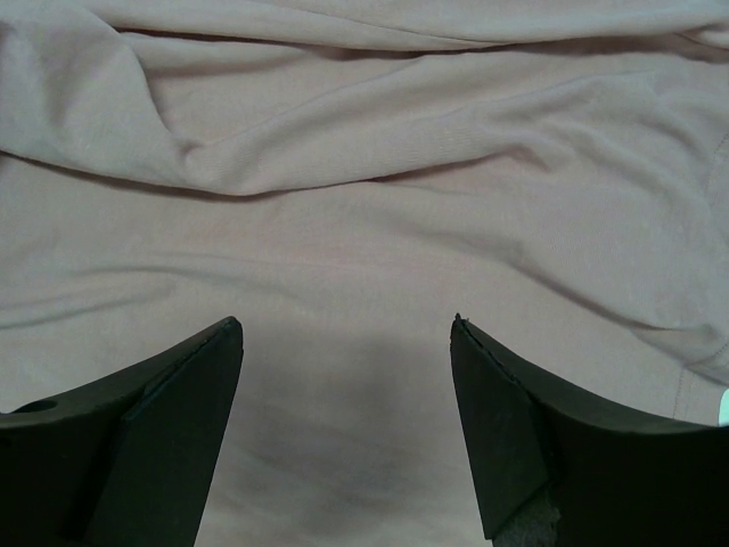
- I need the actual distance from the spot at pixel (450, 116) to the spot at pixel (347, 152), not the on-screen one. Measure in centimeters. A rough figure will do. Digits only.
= 6
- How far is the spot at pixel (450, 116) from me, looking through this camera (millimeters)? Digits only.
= 229
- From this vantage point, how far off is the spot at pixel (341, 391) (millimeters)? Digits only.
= 214
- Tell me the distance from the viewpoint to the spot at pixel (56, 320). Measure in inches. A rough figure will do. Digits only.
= 8
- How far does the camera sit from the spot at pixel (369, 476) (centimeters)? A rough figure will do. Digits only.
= 21
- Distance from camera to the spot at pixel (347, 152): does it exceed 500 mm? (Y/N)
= N.
